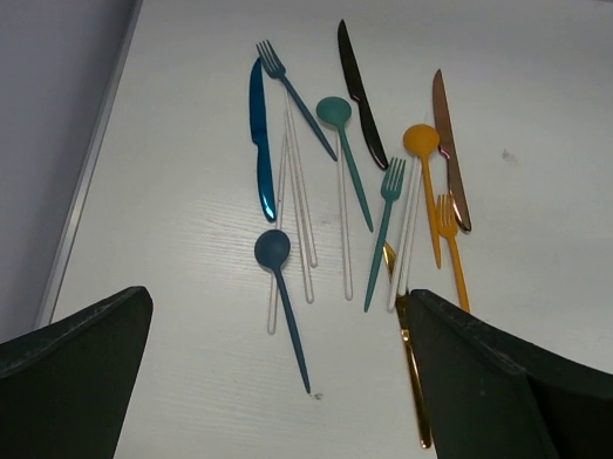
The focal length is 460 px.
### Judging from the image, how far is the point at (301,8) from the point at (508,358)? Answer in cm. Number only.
60.6

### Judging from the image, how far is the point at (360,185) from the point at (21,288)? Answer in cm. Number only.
38.6

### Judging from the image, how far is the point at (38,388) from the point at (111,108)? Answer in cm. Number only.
53.2

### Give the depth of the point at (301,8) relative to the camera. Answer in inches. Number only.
23.8

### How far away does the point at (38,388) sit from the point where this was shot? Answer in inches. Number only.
3.3

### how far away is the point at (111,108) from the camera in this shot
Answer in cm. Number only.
55.1

